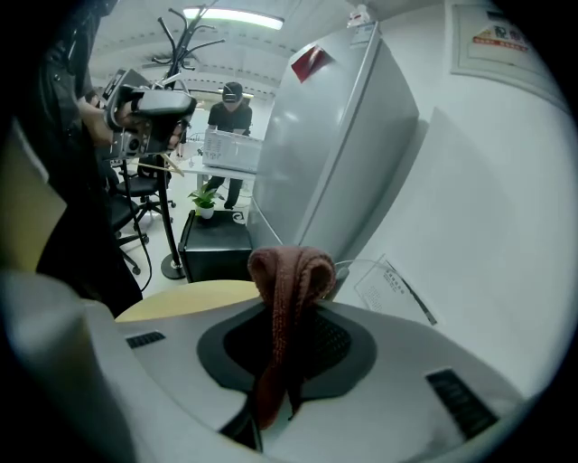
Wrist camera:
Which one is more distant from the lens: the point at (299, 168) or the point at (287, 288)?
the point at (299, 168)
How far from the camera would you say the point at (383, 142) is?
around 408 mm
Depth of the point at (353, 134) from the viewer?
around 323 mm
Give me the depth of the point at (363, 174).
around 463 mm
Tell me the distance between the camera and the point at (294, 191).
around 460 mm
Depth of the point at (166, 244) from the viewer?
around 1034 mm
